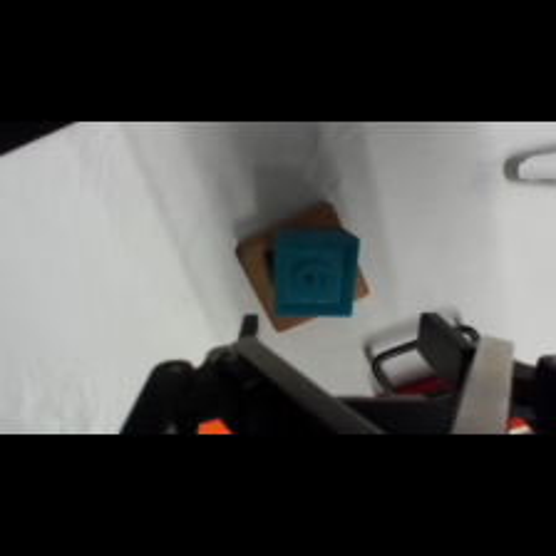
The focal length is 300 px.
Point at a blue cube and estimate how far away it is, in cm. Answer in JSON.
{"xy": [316, 271], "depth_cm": 19.6}
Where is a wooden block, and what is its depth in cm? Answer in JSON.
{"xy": [251, 251], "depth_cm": 24.6}
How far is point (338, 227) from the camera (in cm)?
24.0
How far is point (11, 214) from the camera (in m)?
0.28
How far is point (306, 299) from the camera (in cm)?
20.2
